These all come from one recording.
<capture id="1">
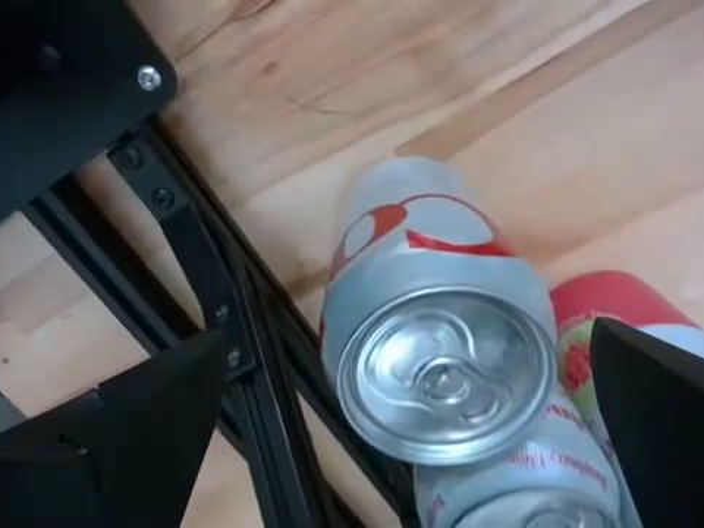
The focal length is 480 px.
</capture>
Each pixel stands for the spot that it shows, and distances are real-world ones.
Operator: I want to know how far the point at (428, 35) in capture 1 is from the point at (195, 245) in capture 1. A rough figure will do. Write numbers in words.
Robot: Thirteen centimetres
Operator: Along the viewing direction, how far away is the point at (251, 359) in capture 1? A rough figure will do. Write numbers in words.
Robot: Nineteen centimetres
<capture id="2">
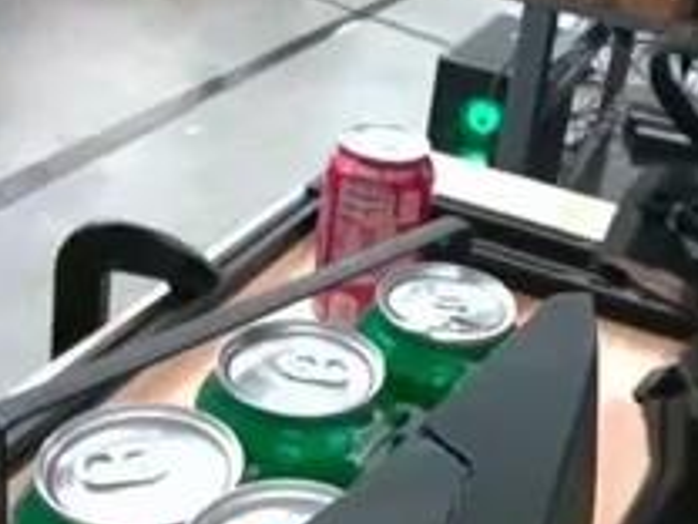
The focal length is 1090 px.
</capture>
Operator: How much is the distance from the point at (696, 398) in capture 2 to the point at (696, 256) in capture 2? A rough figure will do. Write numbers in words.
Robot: Four centimetres
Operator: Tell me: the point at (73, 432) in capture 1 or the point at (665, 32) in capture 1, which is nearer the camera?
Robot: The point at (73, 432) in capture 1
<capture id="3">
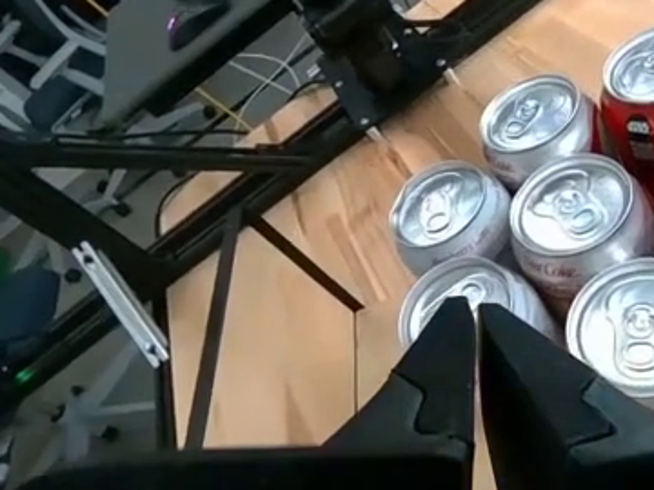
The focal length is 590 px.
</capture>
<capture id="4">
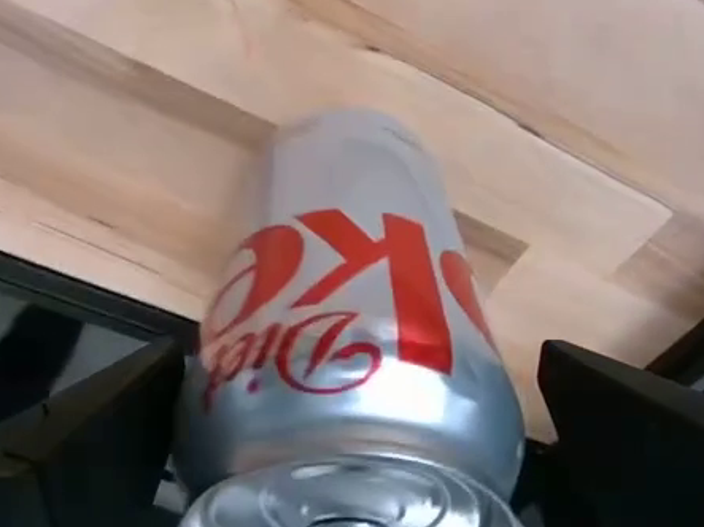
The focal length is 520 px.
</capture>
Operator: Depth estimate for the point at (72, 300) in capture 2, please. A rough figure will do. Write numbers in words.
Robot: Seventy centimetres
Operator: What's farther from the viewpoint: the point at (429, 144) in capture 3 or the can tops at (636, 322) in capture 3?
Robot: The point at (429, 144) in capture 3
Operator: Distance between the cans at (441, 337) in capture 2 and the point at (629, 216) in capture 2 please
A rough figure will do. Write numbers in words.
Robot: Nine centimetres
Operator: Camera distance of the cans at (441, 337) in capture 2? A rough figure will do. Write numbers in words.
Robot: Thirty-nine centimetres
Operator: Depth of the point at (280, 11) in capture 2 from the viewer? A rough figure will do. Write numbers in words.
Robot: Four hundred ten centimetres
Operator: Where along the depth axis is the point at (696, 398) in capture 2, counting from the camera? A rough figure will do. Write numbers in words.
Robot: Thirty-one centimetres
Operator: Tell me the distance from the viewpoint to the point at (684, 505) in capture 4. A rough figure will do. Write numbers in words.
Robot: Seven centimetres
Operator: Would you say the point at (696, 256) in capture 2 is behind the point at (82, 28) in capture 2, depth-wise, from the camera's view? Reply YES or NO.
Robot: NO
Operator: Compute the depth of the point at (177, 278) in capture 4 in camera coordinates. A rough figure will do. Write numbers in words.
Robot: Twenty centimetres
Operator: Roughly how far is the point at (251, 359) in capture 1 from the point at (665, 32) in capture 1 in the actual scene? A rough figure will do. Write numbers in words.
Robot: Twenty-one centimetres
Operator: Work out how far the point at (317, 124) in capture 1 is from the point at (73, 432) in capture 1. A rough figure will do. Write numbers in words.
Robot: Seventeen centimetres
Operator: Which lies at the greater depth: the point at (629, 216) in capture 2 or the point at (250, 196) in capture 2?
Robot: The point at (250, 196) in capture 2
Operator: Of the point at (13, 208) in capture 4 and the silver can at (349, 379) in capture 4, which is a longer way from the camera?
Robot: The point at (13, 208) in capture 4
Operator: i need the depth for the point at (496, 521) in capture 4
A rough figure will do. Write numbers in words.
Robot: Eight centimetres
